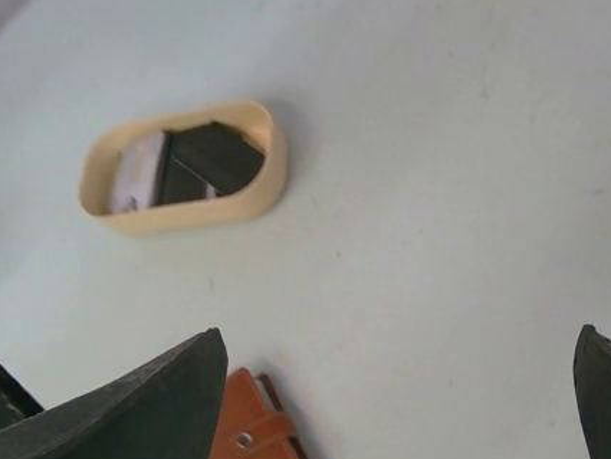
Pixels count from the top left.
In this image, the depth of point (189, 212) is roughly 55.4 centimeters.
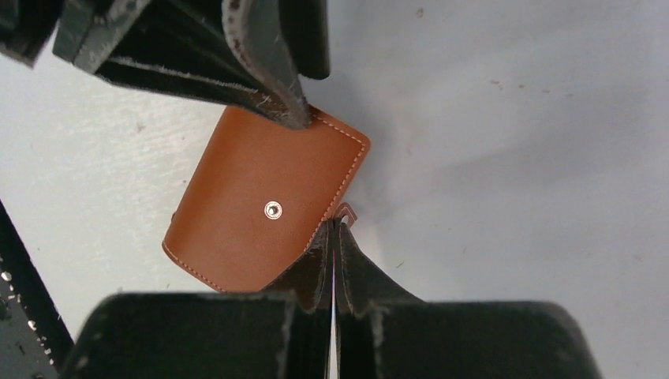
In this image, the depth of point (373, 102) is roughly 18.8 centimeters.
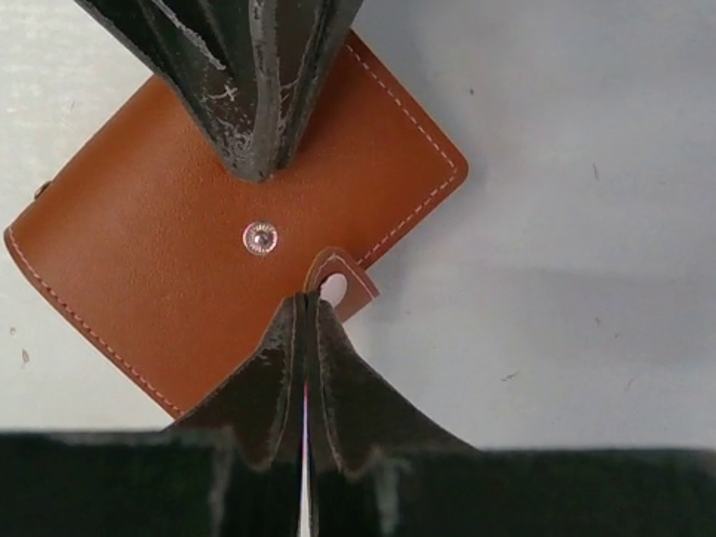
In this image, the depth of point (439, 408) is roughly 21.4 centimeters.
